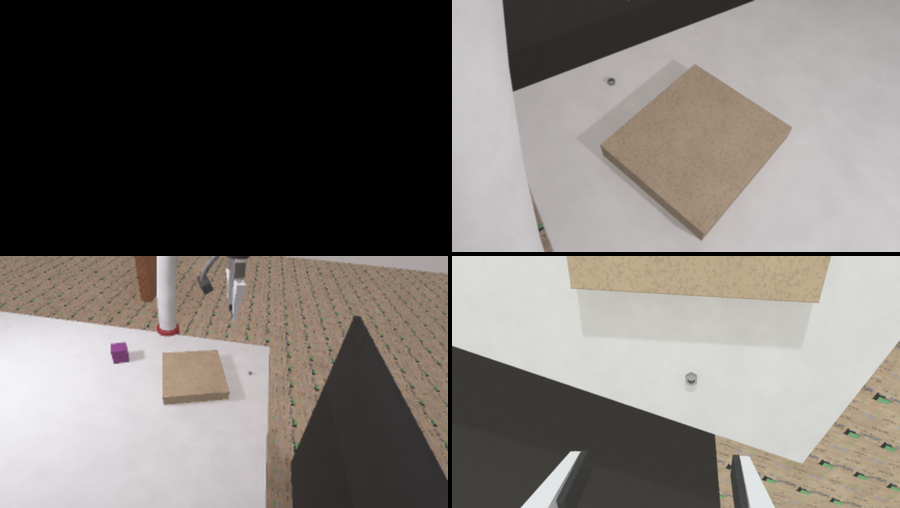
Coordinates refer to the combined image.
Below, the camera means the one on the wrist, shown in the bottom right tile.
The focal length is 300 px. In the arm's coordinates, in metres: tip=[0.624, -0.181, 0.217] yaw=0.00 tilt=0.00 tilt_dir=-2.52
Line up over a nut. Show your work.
Nut: at (691, 382)
Going straight down, the gripper lands at: (686, 301)
Error right in the picture ≈ 0.006 m
Error up in the picture ≈ -0.088 m
Picture right, in the arm's axes = (cos(yaw), sin(yaw)) = (cos(0.00), sin(0.00)) = (1.000, 0.000)
Picture up, in the arm's axes = (-sin(yaw), cos(yaw)) = (0.000, 1.000)
Move = error right · picture right + error up · picture up = 0.006 · (1.000, 0.000) + (-0.088) · (0.000, 1.000) = (0.006, -0.088) m
Target = tip + move = (0.624, -0.181) + (0.006, -0.088) = (0.630, -0.269) m
Distance to move = √(0.006² + (-0.088)²) = 0.088 m
Lined up to begin with (within 0.02 m)? 0.088 ≥ 0.02, so no
